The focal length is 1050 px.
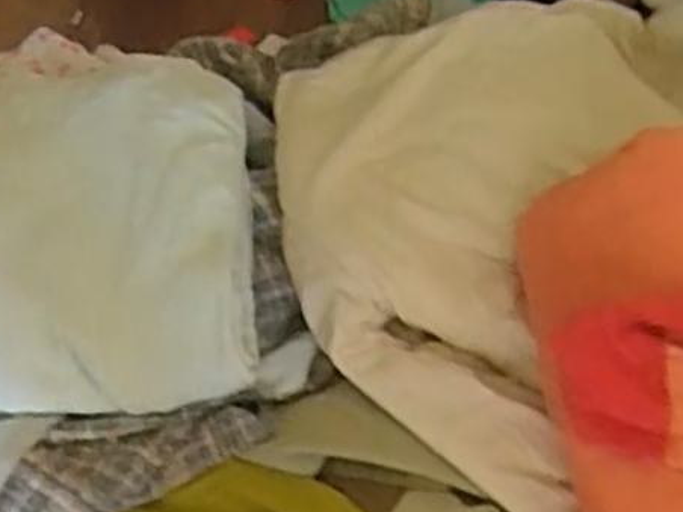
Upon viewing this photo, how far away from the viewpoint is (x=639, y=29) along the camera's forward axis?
3.262ft

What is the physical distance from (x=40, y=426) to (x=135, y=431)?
7.5cm

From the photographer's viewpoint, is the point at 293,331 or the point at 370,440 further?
the point at 293,331

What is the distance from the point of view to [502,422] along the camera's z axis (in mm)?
797

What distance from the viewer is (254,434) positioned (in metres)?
0.825

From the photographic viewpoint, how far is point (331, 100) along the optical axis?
37.65 inches

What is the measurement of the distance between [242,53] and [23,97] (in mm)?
233

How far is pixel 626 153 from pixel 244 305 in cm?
31.3

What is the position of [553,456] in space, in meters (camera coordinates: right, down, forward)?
(0.150, 0.144, 0.800)

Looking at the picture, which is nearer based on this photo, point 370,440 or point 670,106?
point 370,440

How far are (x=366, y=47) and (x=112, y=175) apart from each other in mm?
275

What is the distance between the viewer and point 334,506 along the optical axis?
0.790 meters

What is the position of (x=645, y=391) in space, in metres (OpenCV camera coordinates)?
(0.189, 0.084, 0.703)

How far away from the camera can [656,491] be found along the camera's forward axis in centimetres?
69.8

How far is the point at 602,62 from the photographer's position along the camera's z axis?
38.25 inches

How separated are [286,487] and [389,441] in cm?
8.4

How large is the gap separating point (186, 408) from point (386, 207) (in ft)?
0.772

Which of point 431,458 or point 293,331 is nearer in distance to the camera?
point 431,458

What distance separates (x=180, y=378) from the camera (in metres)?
0.829

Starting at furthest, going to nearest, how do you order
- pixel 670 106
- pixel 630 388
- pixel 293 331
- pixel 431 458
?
pixel 670 106
pixel 293 331
pixel 431 458
pixel 630 388

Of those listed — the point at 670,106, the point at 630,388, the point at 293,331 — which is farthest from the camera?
the point at 670,106

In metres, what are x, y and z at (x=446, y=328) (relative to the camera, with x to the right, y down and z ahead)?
(0.079, 0.055, 0.843)

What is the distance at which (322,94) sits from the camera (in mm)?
968
